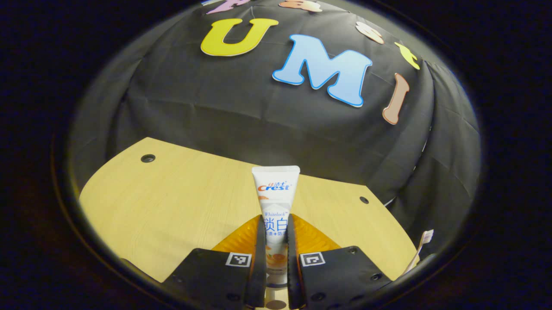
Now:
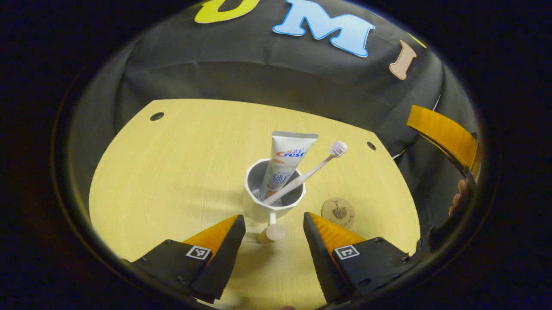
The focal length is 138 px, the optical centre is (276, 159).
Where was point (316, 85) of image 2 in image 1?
[310, 144]
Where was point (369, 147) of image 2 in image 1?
[362, 201]
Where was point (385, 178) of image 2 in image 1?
[381, 230]
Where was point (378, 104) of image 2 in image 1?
[371, 156]
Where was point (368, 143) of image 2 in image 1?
[361, 197]
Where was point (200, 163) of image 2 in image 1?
[186, 225]
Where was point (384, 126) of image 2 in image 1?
[375, 177]
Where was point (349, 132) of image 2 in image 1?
[343, 190]
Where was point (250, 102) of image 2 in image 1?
[243, 160]
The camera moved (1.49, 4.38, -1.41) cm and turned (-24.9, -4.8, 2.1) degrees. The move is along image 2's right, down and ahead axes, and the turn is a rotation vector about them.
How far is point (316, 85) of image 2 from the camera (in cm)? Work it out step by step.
Same point in image 1: (310, 144)
Lens distortion: too large to triangulate
Depth ≈ 48.0 cm
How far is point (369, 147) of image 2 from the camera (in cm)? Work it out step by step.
Same point in image 1: (362, 201)
Lens distortion: too large to triangulate
Depth ≈ 54.9 cm
